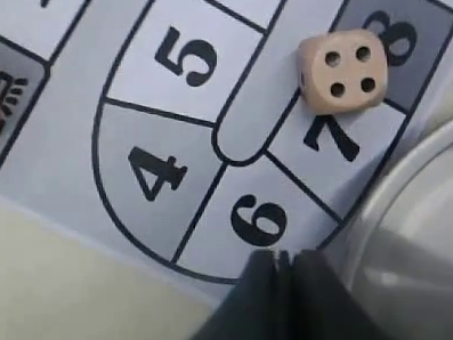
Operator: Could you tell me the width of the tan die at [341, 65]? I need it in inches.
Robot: 1.3
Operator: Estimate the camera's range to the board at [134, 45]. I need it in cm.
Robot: 22.1
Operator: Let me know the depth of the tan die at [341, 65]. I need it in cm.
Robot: 20.2
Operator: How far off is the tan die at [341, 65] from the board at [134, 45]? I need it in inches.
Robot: 3.3
